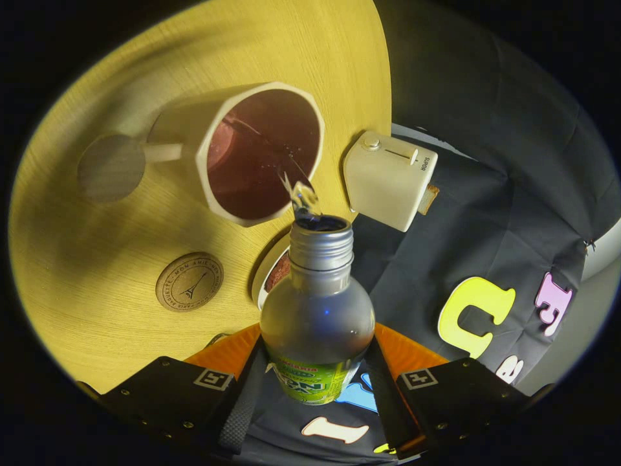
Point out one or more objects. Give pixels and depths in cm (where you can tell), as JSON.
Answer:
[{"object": "clear bottle", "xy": [317, 311]}, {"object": "round cork coaster", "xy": [189, 281], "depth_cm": 22.9}, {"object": "wooden table", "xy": [94, 258]}, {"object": "cream mug", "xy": [252, 152]}, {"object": "small round white dish", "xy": [272, 272], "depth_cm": 33.6}]

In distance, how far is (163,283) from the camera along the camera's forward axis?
0.646ft

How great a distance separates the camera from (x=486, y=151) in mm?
611

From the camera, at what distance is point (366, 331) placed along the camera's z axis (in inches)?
3.83

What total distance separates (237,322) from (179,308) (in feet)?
0.501

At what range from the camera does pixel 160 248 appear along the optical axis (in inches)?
7.23

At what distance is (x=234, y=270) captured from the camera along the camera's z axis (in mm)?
297

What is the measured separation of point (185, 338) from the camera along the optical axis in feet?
0.803

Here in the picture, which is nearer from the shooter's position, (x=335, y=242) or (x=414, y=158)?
(x=335, y=242)

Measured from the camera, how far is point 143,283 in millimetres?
173

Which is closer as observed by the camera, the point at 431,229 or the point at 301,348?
the point at 301,348

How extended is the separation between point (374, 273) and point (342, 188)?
352mm

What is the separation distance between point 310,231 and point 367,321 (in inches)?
2.48

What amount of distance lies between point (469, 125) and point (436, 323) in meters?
0.881

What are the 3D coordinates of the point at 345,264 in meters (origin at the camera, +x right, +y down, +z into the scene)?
(0.015, 0.016, 0.092)

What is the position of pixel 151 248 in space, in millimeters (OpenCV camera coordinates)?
(-165, 16, 175)

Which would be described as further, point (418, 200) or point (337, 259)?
point (418, 200)

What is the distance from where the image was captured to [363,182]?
15.61 inches
